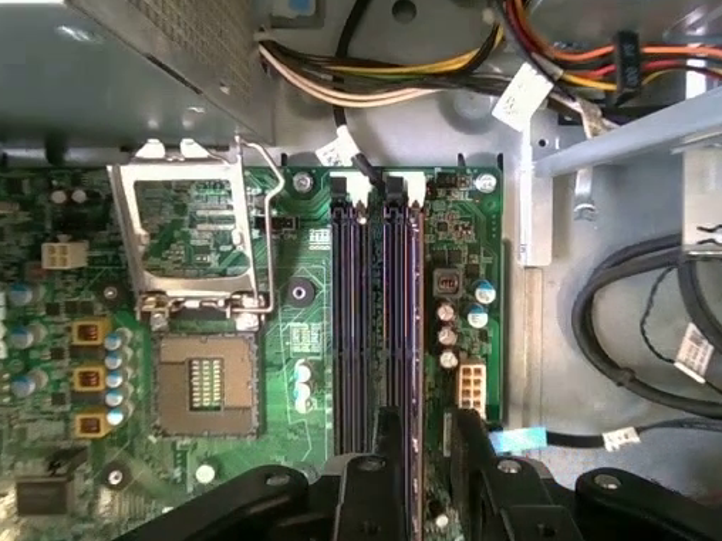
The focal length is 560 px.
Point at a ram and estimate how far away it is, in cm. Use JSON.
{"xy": [417, 332], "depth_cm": 21.0}
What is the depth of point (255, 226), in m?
0.210
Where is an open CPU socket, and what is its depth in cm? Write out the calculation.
Position in the image: (206, 389)
Edge pixels: (155, 384), (256, 384)
Size in the image = 256 - 155 = 101 px
True size ~ 4.0 cm
Depth = focal length * true size / size in the image = 560 * 4.0 / 101 = 22.2 cm
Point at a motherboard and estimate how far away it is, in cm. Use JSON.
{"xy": [297, 290], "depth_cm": 22.3}
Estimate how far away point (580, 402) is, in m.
0.243
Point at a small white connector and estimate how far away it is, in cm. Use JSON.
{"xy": [471, 386], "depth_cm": 21.6}
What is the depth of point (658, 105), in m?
0.207
